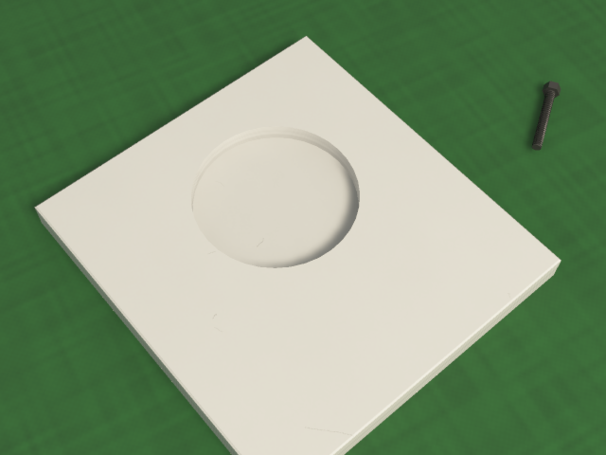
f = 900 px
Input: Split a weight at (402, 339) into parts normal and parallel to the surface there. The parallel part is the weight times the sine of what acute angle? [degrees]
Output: 0 degrees
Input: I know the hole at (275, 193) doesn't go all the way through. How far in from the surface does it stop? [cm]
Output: 0.6 centimetres
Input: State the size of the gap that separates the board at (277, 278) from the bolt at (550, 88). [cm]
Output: 2.7 centimetres
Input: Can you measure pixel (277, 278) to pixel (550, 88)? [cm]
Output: 10.9 centimetres
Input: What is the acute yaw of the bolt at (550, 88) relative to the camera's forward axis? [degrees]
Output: 18 degrees
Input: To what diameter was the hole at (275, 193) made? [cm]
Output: 4.8 centimetres
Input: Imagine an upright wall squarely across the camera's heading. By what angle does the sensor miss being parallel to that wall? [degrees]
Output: 59 degrees
